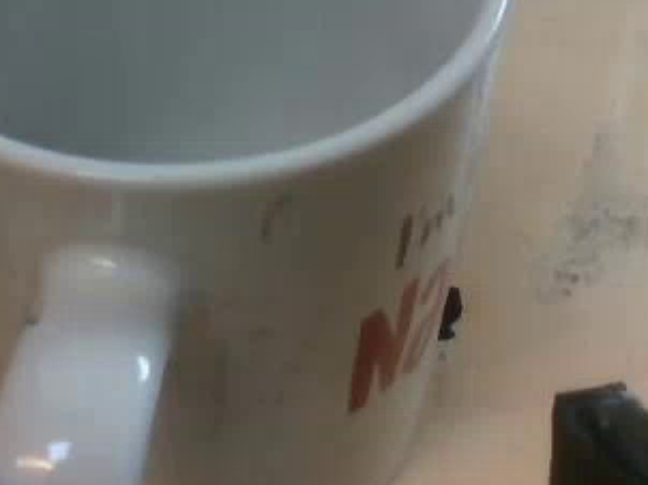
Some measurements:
### Guess how far the spot at pixel column 380, row 234 is from the lens.
A. 29.4 centimetres B. 8.1 centimetres C. 15.5 centimetres D. 4.3 centimetres
C

### Guess how far the spot at pixel column 449, row 370 is from the lens.
A. 40.0 centimetres B. 23.7 centimetres C. 67.4 centimetres D. 14.0 centimetres
B

### Guess how far the spot at pixel column 237, row 335 is from the lens.
A. 15.5 centimetres B. 8.5 centimetres C. 28.5 centimetres D. 52.4 centimetres
A

### Guess how far the spot at pixel column 243, row 181 is from the lens.
A. 13.6 centimetres B. 29.5 centimetres C. 64.1 centimetres
A

